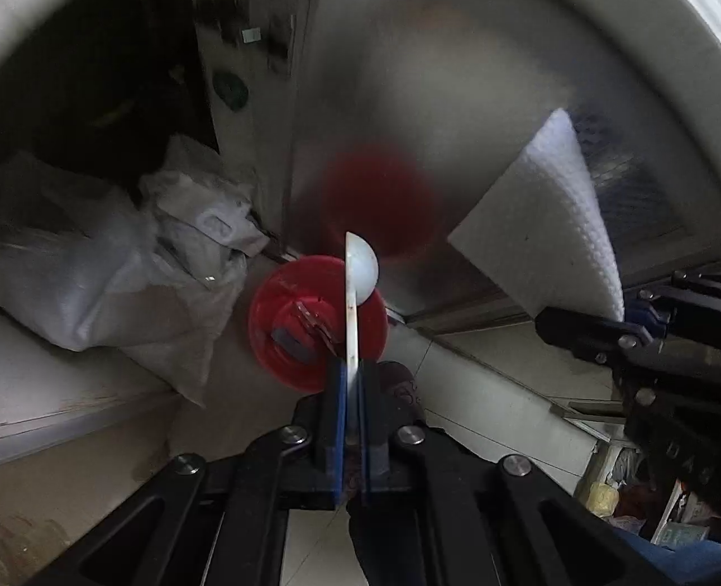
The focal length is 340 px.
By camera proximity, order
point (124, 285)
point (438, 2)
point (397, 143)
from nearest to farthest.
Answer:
point (438, 2) → point (397, 143) → point (124, 285)

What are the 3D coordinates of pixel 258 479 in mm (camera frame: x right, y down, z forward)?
(-21, 39, 62)

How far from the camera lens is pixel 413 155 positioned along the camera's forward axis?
258mm

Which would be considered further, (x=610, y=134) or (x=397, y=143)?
(x=397, y=143)

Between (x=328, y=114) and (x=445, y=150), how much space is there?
9.9 centimetres

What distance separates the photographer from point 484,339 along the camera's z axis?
611mm

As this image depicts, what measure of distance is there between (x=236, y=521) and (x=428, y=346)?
29.64 inches

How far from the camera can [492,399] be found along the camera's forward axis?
0.762 metres

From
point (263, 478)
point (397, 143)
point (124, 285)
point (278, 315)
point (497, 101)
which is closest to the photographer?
point (263, 478)

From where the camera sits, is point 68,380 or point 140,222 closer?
point 68,380

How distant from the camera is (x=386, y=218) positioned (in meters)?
0.379

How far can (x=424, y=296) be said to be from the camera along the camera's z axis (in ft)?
1.854

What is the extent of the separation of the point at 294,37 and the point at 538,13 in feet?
0.515

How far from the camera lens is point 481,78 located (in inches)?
6.24

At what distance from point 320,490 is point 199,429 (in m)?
0.690

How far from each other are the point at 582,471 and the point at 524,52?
109.8 cm

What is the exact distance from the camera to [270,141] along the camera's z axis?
0.323 meters

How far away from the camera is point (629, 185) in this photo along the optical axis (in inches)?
6.40

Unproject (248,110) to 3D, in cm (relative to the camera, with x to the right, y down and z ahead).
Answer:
(-10.8, -17.6, 28.5)

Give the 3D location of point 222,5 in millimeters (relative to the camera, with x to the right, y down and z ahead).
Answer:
(-97, -204, 165)

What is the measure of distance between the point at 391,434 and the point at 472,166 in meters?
0.218

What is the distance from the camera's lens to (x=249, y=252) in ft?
1.990
